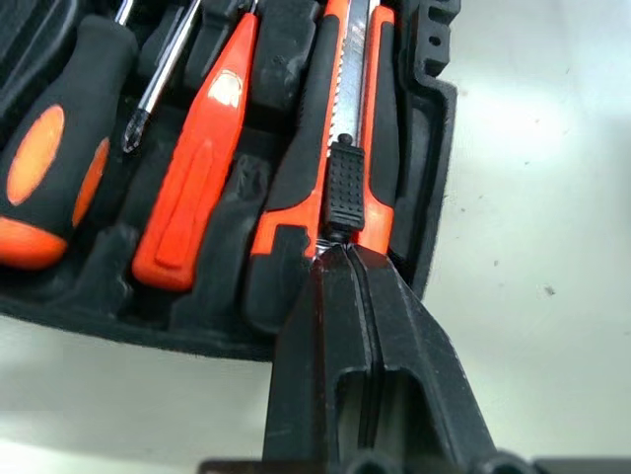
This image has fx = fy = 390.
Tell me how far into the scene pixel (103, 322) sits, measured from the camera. It's about 3.8 inches away.
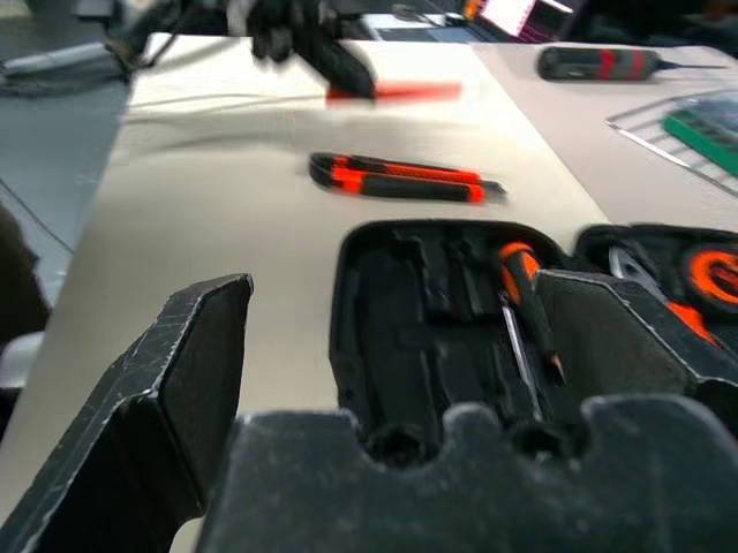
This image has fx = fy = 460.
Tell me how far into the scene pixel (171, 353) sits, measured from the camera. It's about 2.5 inches away.
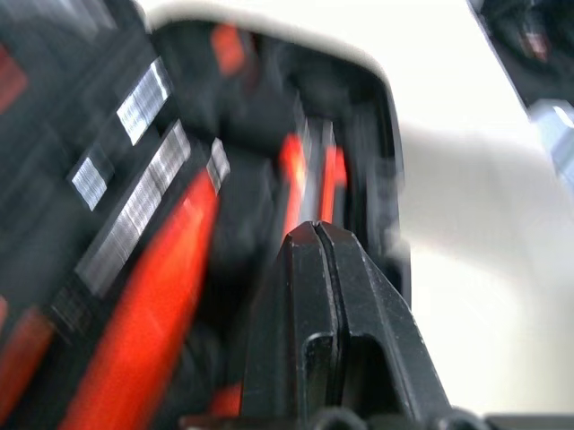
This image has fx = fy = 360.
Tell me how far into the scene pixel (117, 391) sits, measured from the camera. It's about 3.4 inches away.
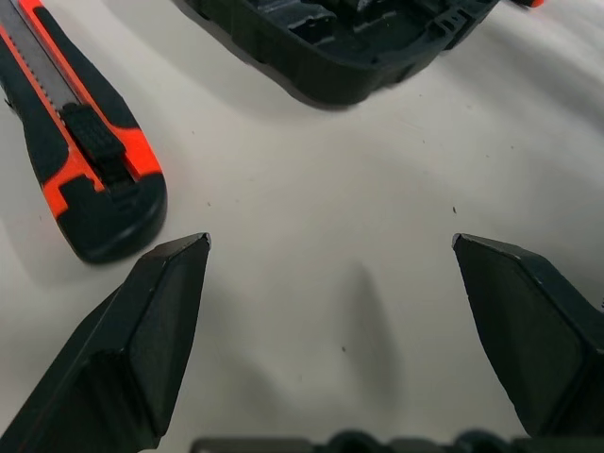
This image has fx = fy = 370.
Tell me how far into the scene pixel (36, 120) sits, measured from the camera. It's about 5.2 inches away.
